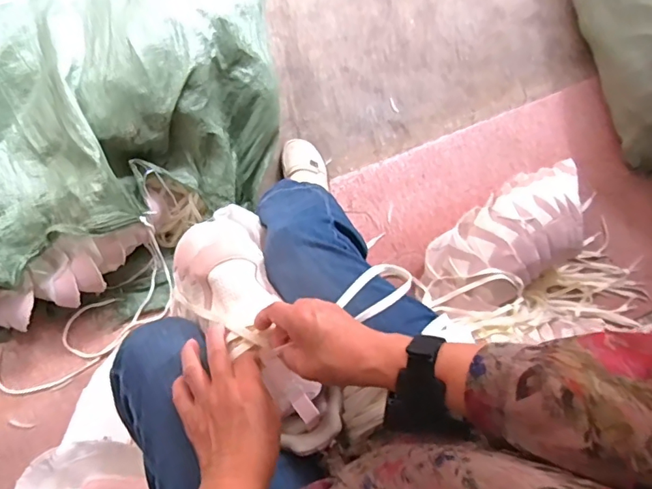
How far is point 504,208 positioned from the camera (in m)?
0.867

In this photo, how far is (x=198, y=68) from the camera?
0.773m

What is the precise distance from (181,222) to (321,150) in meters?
0.342

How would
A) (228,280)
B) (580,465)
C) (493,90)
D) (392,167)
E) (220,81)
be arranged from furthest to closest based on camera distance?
1. (493,90)
2. (392,167)
3. (220,81)
4. (228,280)
5. (580,465)

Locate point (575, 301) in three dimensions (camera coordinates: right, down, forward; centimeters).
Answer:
(49.6, 11.3, 97.8)

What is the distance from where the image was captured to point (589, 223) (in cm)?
104.6

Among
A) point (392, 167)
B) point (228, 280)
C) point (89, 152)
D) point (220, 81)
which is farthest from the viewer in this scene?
point (392, 167)

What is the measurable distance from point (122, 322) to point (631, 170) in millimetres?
1118

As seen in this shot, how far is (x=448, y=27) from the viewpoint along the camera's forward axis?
1.182 m

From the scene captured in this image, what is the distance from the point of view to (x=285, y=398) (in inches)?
18.32

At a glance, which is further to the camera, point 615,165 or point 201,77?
point 615,165

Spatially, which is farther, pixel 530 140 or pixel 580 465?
pixel 530 140

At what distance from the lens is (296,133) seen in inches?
41.68

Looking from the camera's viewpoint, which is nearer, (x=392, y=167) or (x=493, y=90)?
(x=392, y=167)

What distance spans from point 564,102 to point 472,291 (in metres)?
0.570

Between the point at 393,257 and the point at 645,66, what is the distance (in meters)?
0.615

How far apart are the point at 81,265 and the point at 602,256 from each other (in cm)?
100.3

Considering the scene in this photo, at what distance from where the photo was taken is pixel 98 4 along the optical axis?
774 millimetres

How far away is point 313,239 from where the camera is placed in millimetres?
533

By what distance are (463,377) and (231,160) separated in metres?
0.672

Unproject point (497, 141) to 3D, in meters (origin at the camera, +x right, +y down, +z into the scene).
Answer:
(0.378, -0.228, 1.068)

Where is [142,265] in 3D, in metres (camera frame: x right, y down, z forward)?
(-0.347, 0.040, 0.908)

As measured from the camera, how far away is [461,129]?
1.072 m
